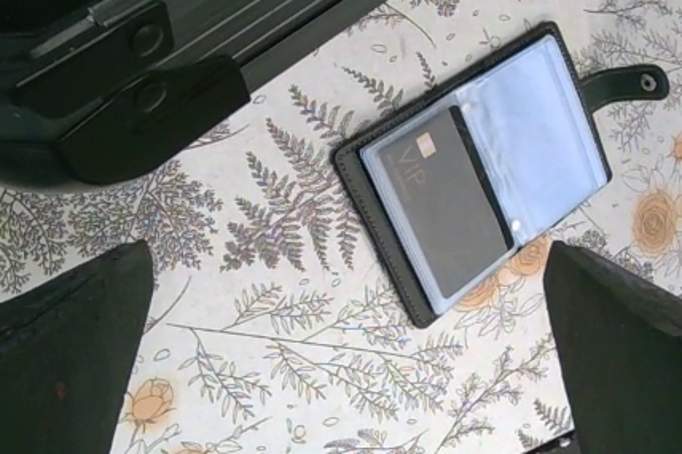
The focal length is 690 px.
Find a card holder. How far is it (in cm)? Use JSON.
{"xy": [478, 166], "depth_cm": 35.4}
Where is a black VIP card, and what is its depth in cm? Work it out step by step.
Pixel: (431, 160)
Opposite edges: (416, 127), (480, 275)
Span in pixels = √((480 − 416)² + (275 − 127)²) = 161 px
Real span ≈ 8.6 cm
Distance from the camera = focal length × real span ÷ span in pixels = 690 × 8.6 ÷ 161 = 36.9 cm
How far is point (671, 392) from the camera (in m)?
0.091
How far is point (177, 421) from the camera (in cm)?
29.8
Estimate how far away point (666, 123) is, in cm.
43.9
